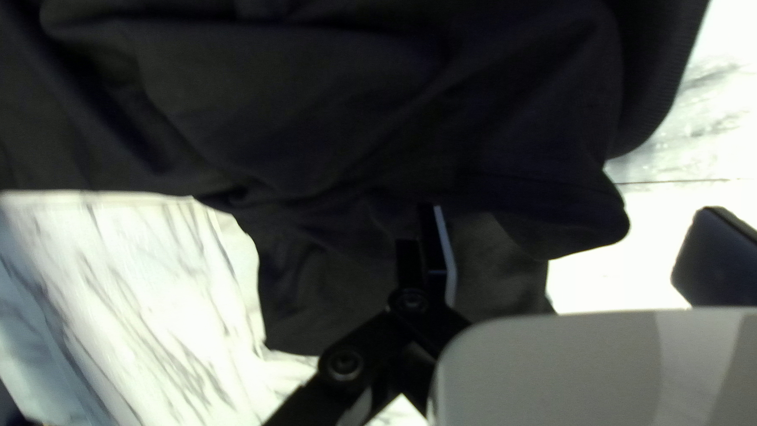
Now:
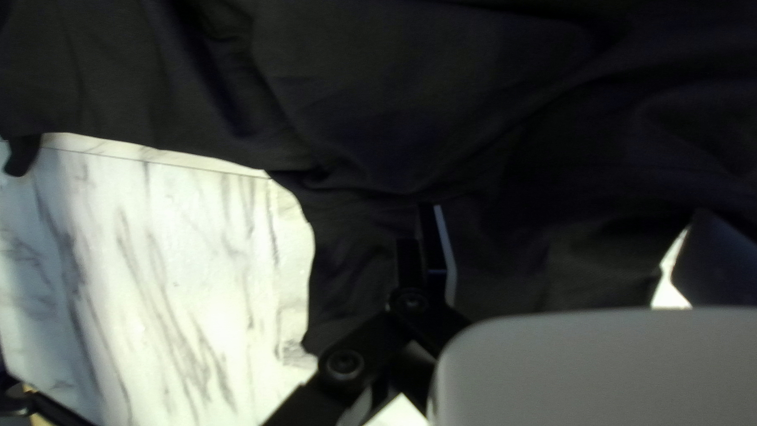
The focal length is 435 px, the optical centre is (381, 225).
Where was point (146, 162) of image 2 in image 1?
[89, 206]
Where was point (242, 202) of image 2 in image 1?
[186, 226]
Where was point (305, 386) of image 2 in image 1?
on the gripper
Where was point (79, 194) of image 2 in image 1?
[37, 246]
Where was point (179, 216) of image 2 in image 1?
[134, 248]
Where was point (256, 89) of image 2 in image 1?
[162, 126]
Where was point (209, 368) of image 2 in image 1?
[201, 377]
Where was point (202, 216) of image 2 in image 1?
[155, 244]
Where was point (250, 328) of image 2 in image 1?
[226, 335]
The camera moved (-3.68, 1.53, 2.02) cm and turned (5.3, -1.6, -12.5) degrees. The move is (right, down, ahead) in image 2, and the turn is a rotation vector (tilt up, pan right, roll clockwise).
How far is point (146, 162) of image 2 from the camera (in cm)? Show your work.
Match in image 1: (89, 206)
Lens distortion: small
Corrected for the turn = (89, 206) rotated by (-5.3, 1.6, 12.5) degrees = (114, 186)
Disparity in x = 114 - 146 = -32 px
Pixels from centre = 114 - 381 = -267 px
Depth = (focal length * move right - pixels from centre * move ahead) / disparity = (435 * (-3.68) - (-267) * 2.02) / (-32) = (-1600.8 - (-539.34)) / (-32) = -1061.46 / (-32) = 33.2 cm
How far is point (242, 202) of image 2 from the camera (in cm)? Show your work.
Match in image 1: (186, 226)
Lens distortion: small
Corrected for the turn = (186, 226) rotated by (-5.3, 1.6, 12.5) degrees = (200, 225)
Disparity in x = 200 - 242 = -42 px
Pixels from centre = 200 - 381 = -181 px
Depth = (focal length * move right - pixels from centre * move ahead) / disparity = (435 * (-3.68) - (-181) * 2.02) / (-42) = (-1600.8 - (-365.62)) / (-42) = -1235.18 / (-42) = 29.4 cm
